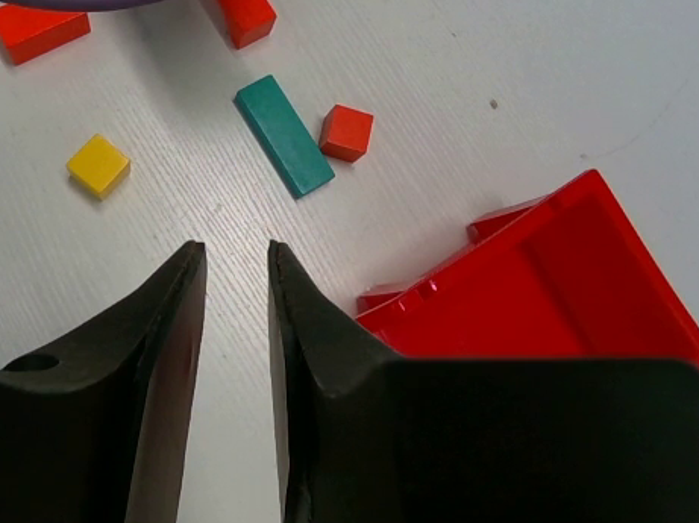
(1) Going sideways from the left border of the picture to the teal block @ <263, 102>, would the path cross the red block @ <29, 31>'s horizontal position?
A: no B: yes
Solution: B
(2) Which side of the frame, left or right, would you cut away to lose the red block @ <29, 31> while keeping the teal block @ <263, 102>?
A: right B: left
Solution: B
